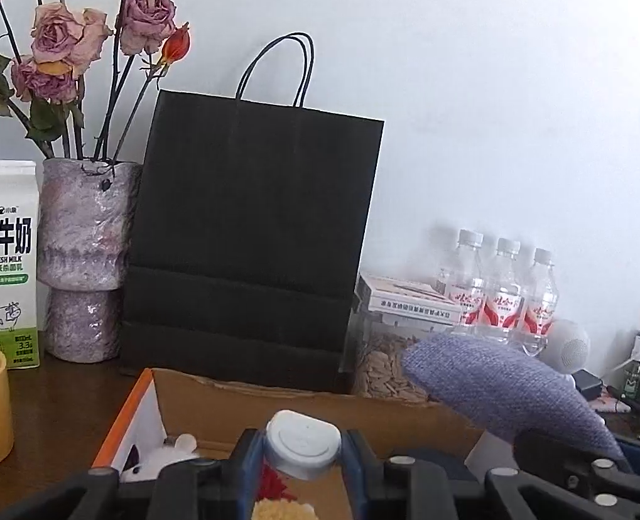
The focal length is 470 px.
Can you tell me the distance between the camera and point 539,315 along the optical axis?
0.620m

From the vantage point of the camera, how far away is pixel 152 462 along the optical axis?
0.261 m

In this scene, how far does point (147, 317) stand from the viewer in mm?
504

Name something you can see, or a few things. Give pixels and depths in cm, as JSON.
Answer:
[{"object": "white disc", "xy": [304, 445], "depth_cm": 13.8}]

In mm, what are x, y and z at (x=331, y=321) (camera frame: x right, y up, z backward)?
(13, -68, -518)

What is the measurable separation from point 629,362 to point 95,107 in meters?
0.923

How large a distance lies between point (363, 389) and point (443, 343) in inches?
14.05

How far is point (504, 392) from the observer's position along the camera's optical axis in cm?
17.2

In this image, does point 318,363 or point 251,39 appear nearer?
point 318,363

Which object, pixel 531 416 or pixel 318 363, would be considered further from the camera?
pixel 318 363

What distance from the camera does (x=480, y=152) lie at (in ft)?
2.060

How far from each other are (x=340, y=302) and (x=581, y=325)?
45.2 centimetres

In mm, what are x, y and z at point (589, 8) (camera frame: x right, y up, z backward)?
(445, 437, -608)

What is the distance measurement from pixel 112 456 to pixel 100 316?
0.992 ft

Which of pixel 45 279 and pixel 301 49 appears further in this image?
pixel 301 49

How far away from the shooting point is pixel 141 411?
323mm

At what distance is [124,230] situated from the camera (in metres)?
0.502

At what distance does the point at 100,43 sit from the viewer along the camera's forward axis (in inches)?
15.51
